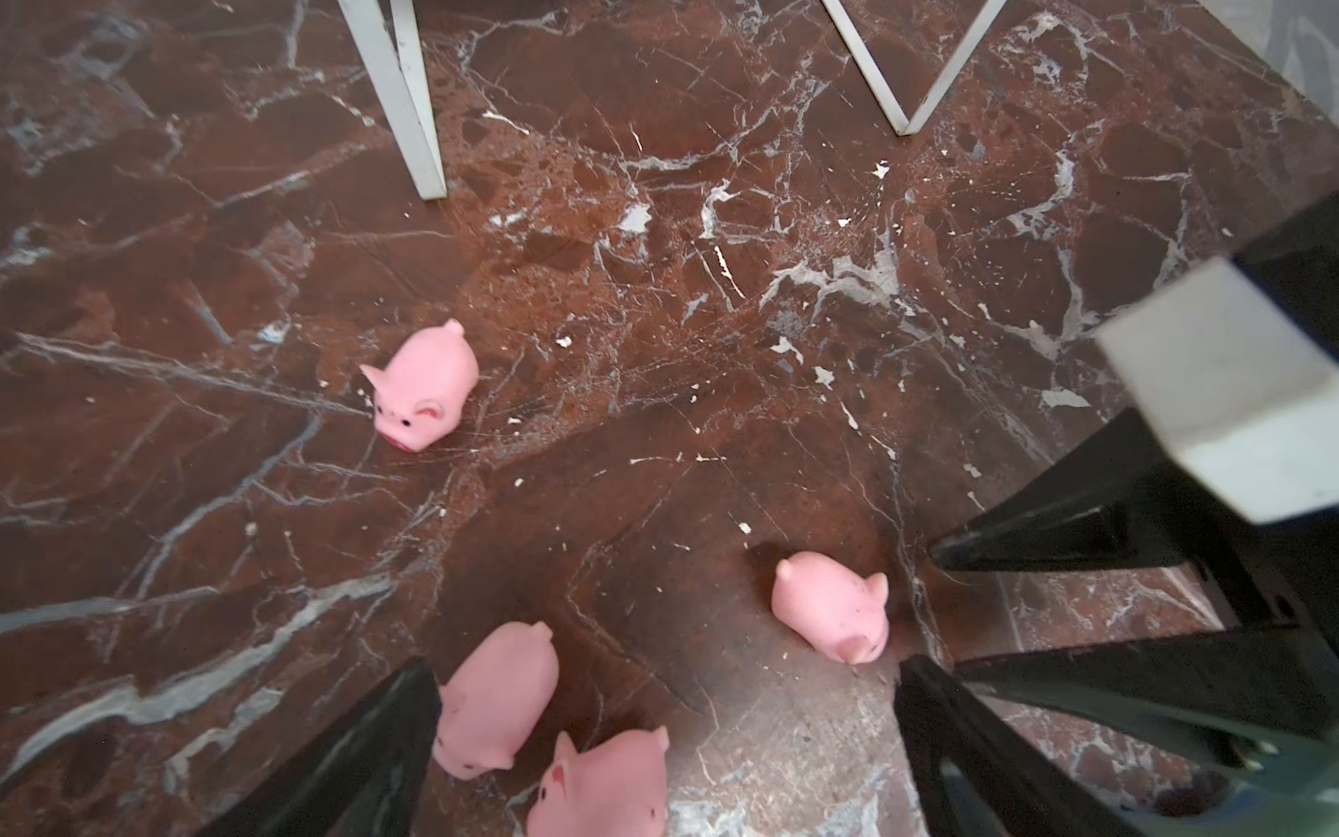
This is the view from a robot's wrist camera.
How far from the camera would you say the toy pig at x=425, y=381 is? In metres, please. 0.180 m
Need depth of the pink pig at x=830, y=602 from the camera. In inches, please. 6.8 in
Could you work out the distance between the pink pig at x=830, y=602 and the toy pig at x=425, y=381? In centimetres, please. 17.0 cm
